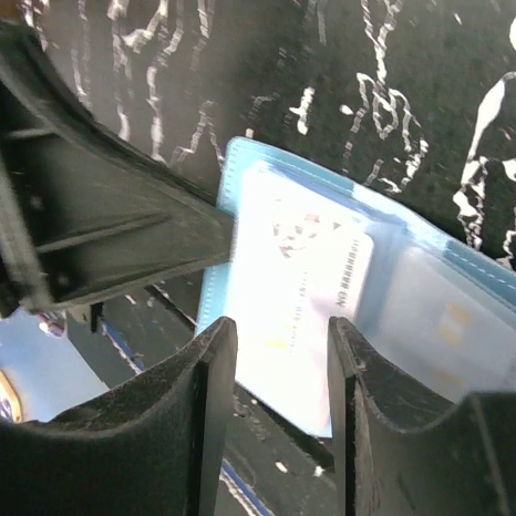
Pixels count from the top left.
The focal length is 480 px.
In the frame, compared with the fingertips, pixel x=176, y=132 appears higher.
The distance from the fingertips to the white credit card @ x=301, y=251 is 32 mm.
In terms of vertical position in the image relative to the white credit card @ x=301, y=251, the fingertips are further down.
